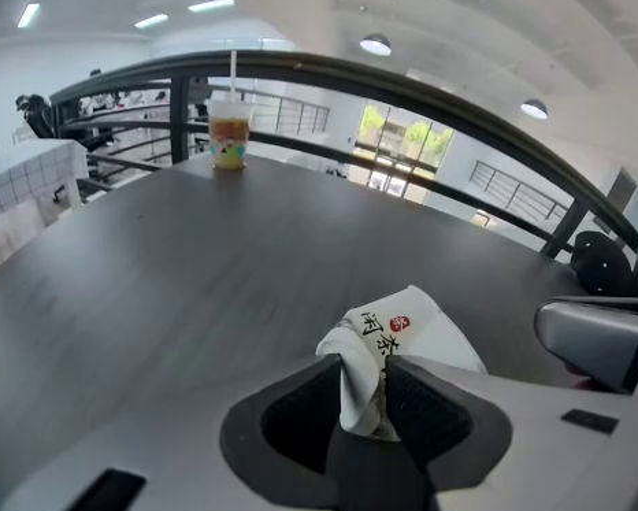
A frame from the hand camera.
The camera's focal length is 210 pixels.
Which is closer to where the photo was taken from, the spot at x=337, y=210 or the crumpled printed paper wrapper at x=393, y=325? Answer: crumpled printed paper wrapper at x=393, y=325
How far would I have to move to get from the spot at x=519, y=191 to the crumpled printed paper wrapper at x=393, y=325 in a straight line? Report lengths in cm. Answer: 634.0
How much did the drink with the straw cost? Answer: Can't tell from the photo
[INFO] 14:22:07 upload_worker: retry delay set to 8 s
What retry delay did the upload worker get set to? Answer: The retry delay was set to 8 seconds.
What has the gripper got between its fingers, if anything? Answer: It is holding a crumpled piece of white paper with dark Chinese characters and a red mark on it.
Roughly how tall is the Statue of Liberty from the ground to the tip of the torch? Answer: It is about 93 metres tall, including its pedestal.
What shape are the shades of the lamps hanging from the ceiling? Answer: Domed
